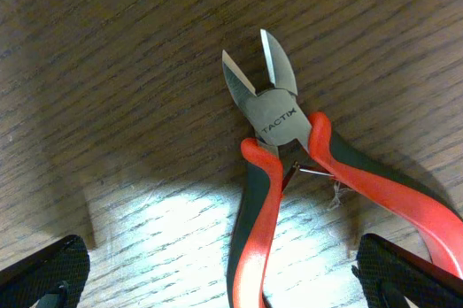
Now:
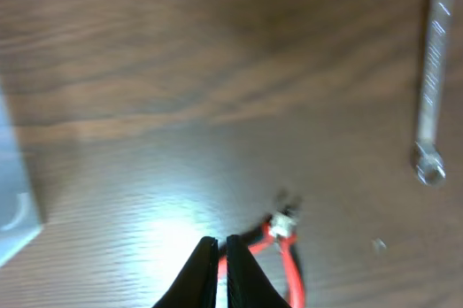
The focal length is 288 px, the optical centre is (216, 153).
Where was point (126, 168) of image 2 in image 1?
out of view
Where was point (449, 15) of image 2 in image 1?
out of view
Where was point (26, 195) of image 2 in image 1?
out of view
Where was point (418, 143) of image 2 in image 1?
out of view
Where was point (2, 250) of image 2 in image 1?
out of view
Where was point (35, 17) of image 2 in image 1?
out of view
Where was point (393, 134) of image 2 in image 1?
out of view
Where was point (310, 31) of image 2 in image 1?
out of view
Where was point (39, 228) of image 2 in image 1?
out of view
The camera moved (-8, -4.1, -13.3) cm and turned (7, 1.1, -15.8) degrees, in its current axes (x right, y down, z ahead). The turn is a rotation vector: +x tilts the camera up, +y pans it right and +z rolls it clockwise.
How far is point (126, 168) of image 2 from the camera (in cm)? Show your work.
Same point in image 1: out of view, so can't triangulate
Depth by eye ≈ 22.4 cm
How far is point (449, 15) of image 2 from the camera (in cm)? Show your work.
Same point in image 1: out of view, so can't triangulate
Depth by eye ≈ 18.7 cm
